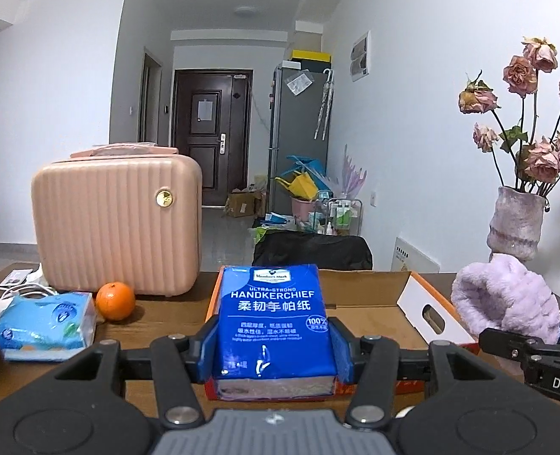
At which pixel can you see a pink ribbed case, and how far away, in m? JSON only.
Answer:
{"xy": [117, 233], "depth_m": 0.458}

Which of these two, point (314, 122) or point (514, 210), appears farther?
point (314, 122)

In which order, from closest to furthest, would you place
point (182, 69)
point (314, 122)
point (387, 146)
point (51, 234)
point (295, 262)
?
point (51, 234), point (295, 262), point (387, 146), point (314, 122), point (182, 69)

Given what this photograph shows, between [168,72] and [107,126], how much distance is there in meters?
2.167

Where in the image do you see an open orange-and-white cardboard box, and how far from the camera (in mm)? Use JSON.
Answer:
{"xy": [427, 305], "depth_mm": 447}

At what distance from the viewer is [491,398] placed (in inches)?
2.14

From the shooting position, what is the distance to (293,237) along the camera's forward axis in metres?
1.340

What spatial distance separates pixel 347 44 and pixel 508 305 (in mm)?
2781

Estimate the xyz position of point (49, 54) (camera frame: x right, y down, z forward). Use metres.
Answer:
(-2.084, -1.622, 1.992)

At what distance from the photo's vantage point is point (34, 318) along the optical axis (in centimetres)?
30.3

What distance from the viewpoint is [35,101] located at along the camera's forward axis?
6.859 feet

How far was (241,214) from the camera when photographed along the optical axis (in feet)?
14.063

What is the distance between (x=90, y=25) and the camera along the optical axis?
6.559ft

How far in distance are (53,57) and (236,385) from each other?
3220 mm

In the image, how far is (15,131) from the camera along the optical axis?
83.39 inches

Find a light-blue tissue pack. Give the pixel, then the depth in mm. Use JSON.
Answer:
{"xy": [45, 328], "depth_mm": 299}

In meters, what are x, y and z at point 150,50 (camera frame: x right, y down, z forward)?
(-1.490, -2.086, 3.051)

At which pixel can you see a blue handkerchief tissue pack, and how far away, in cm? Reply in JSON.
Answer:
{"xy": [272, 326], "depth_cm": 13.2}

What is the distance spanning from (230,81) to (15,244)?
3641 mm

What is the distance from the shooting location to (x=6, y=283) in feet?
1.539

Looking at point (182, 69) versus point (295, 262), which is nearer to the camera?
point (295, 262)
